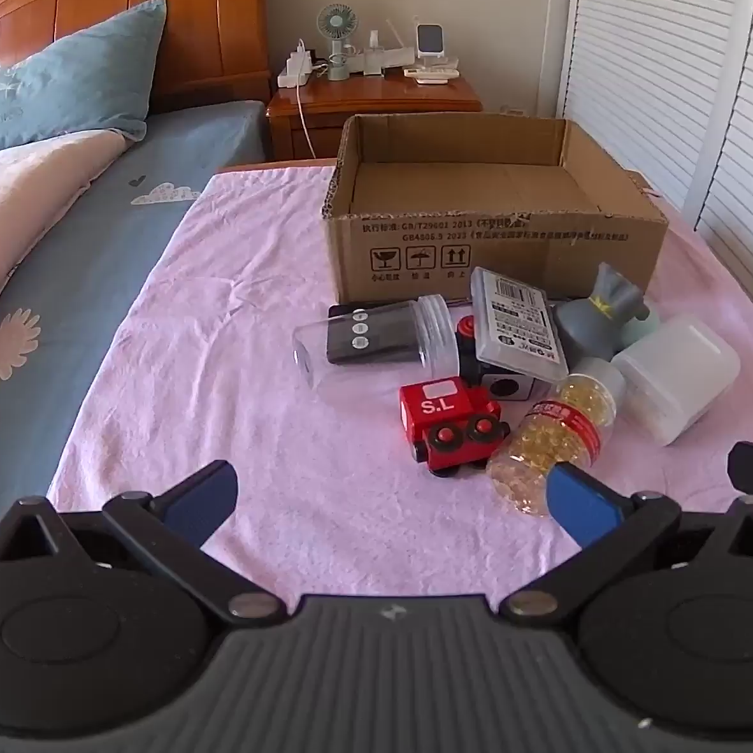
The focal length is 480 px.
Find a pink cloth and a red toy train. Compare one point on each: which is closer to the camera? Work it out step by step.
Pink cloth: pixel (198, 380), depth ≈ 30.7 cm
Red toy train: pixel (453, 423), depth ≈ 24.8 cm
Depths: 24.8 < 30.7
Closer to the camera: red toy train
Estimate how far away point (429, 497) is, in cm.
24.6
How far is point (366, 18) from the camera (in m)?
1.081
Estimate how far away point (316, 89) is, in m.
0.996
